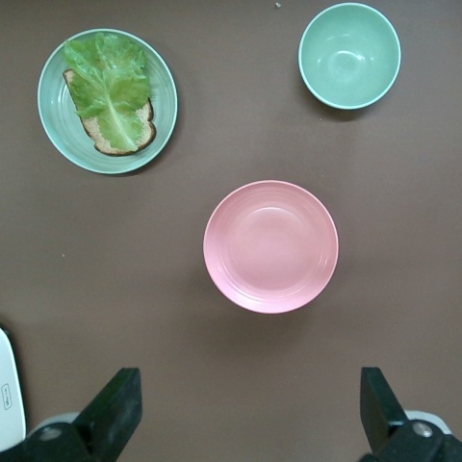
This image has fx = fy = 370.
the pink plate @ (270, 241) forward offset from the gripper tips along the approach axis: 0.408 m
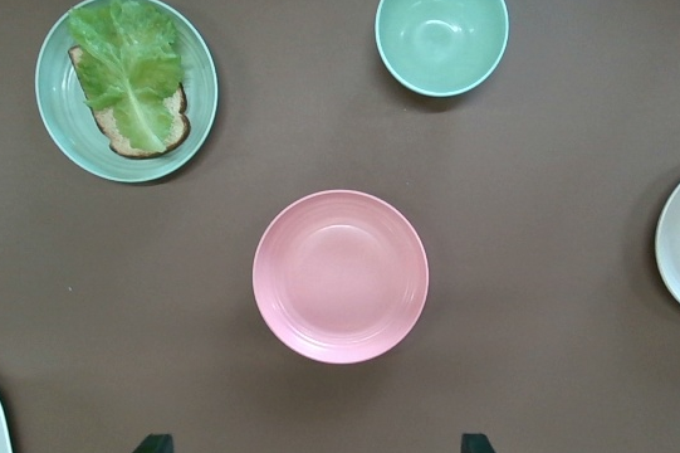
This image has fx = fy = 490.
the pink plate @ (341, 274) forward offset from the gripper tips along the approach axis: 0.408 m
